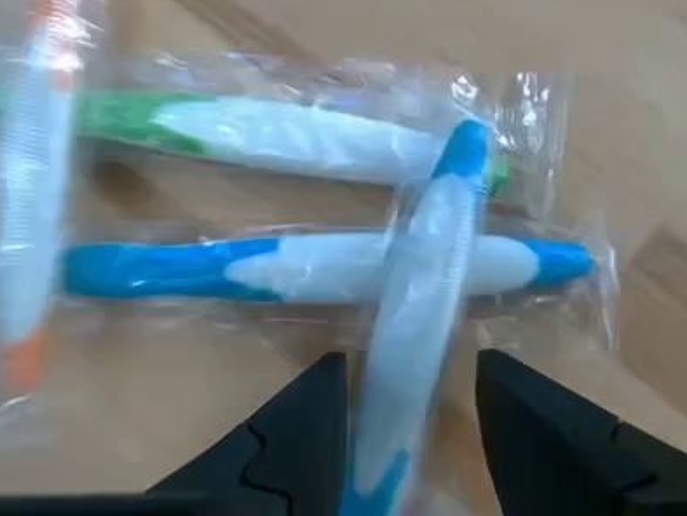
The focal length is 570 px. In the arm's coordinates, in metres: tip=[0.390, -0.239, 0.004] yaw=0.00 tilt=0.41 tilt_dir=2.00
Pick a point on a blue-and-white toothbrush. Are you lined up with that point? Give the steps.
Blue-and-white toothbrush: pixel (417, 283)
Spot straight below the gripper: (422, 369)
Offset right in the picture ≈ 0.001 m
Offset up in the picture ≈ 0.016 m
Picture right, in the arm's axes = (cos(yaw), sin(yaw)) = (cos(0.00), sin(0.00)) = (1.000, 0.000)
Picture up, in the arm's axes = (-sin(yaw), cos(yaw)) = (0.000, 1.000)
Move = offset right × picture right + offset up × picture up = 0.001 × (1.000, 0.000) + 0.016 × (0.000, 1.000) = (0.001, 0.016) m
New position = tip + move = (0.390, -0.239) + (0.001, 0.016) = (0.391, -0.223) m
Distance to move = √(0.001² + 0.016²) = 0.016 m
Lined up (within 0.02 m)? 0.016 < 0.02, so yes
